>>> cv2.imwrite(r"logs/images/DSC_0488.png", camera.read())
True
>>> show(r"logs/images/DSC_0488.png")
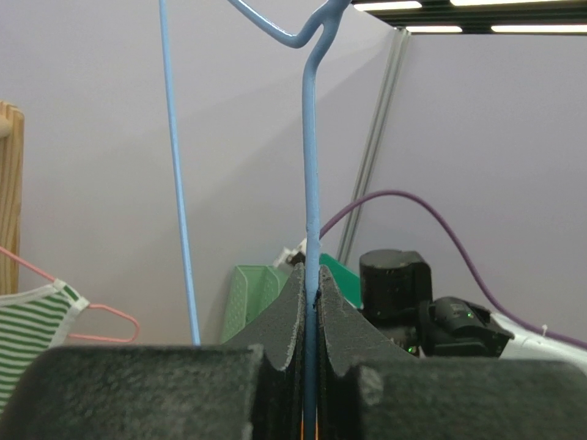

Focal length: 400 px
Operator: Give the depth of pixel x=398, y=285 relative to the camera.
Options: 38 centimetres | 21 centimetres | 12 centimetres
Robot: 38 centimetres
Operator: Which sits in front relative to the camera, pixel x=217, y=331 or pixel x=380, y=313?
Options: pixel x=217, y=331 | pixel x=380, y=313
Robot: pixel x=380, y=313
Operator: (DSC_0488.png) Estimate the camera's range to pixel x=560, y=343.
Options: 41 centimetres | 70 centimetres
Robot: 41 centimetres
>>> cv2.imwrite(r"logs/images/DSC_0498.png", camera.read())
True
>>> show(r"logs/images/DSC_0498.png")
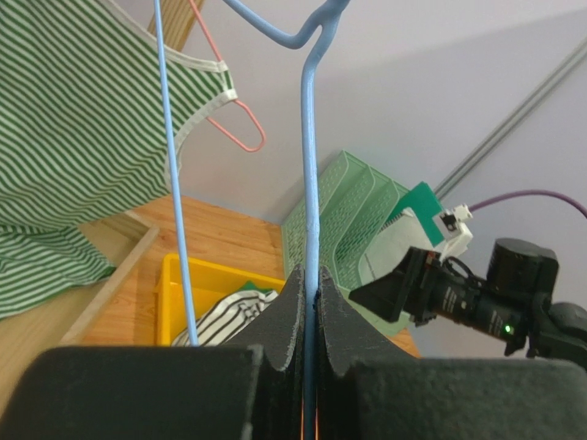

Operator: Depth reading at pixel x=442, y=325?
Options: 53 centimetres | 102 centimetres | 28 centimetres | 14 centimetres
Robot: 102 centimetres
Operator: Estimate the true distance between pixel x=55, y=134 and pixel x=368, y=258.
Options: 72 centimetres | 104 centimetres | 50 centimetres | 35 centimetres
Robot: 72 centimetres
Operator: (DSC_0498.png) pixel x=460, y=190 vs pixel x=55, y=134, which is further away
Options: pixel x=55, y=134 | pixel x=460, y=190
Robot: pixel x=460, y=190
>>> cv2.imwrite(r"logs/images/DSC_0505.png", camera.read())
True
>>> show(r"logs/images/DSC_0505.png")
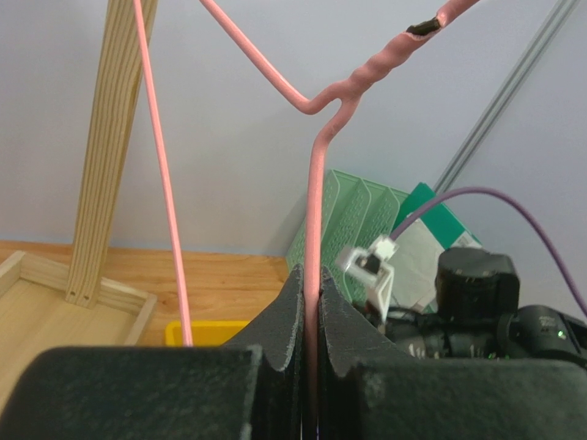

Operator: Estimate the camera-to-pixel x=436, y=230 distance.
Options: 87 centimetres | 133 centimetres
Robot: 87 centimetres
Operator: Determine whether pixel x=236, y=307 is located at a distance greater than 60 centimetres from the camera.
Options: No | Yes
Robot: Yes
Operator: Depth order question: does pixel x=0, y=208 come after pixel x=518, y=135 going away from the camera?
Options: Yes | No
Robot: No
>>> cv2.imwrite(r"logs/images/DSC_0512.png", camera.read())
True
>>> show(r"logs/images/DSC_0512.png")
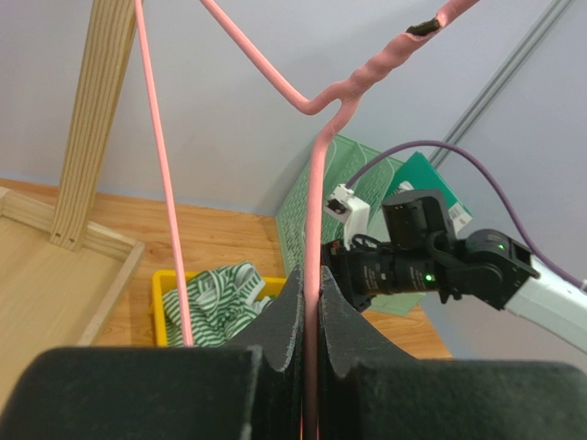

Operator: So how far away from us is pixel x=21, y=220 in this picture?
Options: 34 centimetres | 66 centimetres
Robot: 66 centimetres
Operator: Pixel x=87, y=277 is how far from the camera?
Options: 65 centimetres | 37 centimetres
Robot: 65 centimetres
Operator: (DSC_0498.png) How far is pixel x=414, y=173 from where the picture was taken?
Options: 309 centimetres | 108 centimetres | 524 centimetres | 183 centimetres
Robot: 108 centimetres
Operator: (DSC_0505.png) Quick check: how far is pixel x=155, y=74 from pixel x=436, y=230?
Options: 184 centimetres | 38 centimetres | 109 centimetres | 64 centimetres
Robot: 64 centimetres
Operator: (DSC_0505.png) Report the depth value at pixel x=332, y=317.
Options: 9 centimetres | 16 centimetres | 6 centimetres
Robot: 9 centimetres
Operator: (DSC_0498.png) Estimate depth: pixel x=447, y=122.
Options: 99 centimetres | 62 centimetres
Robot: 99 centimetres
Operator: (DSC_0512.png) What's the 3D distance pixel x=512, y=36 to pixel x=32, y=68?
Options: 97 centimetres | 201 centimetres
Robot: 97 centimetres
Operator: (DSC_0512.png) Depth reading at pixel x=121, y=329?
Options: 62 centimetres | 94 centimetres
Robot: 62 centimetres
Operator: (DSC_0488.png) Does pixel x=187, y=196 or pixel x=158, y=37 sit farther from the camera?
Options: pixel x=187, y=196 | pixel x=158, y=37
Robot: pixel x=187, y=196
